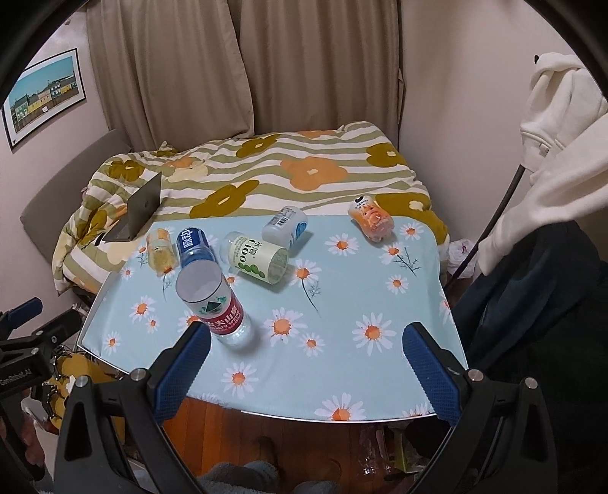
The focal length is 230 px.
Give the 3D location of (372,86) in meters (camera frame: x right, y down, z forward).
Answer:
(0.454, -1.158, 1.205)

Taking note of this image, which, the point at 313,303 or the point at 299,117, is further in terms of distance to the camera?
the point at 299,117

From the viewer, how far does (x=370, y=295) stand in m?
0.368

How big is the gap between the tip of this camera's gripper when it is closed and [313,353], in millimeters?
207

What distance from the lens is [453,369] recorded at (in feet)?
0.222

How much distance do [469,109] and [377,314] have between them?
0.862 metres

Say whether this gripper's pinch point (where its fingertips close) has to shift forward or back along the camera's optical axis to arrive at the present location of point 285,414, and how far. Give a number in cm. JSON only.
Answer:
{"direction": "forward", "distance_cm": 12.3}

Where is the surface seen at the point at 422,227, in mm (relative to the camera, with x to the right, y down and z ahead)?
(246, -66, 443)

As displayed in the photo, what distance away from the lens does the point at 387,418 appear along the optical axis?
0.236 meters

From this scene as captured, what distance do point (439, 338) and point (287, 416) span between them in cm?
23.0

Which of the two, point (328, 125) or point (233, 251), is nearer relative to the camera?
point (233, 251)

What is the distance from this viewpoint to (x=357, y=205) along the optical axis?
0.442 metres

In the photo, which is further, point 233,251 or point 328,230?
point 328,230

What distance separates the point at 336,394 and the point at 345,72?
66.61 inches

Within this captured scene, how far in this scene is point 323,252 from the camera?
0.438 m

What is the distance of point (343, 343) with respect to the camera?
1.044ft

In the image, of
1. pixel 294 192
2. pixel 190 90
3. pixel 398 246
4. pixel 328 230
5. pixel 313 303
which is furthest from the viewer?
pixel 190 90

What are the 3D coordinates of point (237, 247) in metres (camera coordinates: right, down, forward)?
(-0.112, -0.019, 0.376)

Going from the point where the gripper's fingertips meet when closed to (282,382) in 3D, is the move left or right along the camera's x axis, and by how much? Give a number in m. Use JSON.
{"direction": "left", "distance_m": 0.031}

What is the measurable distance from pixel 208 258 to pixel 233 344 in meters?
0.158

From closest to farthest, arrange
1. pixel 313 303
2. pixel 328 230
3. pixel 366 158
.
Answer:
pixel 313 303 < pixel 328 230 < pixel 366 158

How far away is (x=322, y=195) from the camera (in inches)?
34.26

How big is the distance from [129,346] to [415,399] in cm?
47.9

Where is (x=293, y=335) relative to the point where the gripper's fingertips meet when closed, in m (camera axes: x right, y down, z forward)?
(-0.018, 0.076, 0.204)

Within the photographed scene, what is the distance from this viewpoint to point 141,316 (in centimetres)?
36.3

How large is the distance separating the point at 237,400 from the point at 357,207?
39.2 centimetres

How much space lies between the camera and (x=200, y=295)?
0.790 ft
